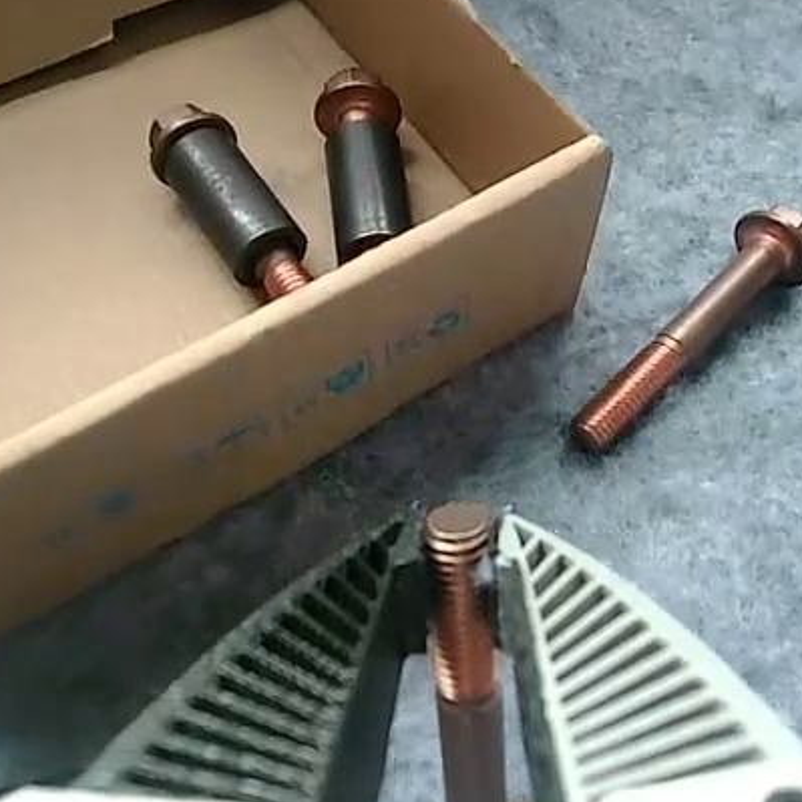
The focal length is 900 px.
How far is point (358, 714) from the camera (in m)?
0.095
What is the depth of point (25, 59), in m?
0.226
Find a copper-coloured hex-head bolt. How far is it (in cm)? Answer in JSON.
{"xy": [778, 242], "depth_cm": 20.5}
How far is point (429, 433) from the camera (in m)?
0.192
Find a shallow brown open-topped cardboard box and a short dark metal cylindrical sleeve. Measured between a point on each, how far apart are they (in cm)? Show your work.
Shallow brown open-topped cardboard box: at (69, 384), depth ~ 19.1 cm
Short dark metal cylindrical sleeve: at (234, 204), depth ~ 19.5 cm
Offset across the image ~ 5.1 cm
Depth offset = 19.5 - 19.1 = 0.4 cm
Total distance = sqrt(offset across the image**2 + depth offset**2) = sqrt(5.1**2 + 0.4**2) = 5.1 cm
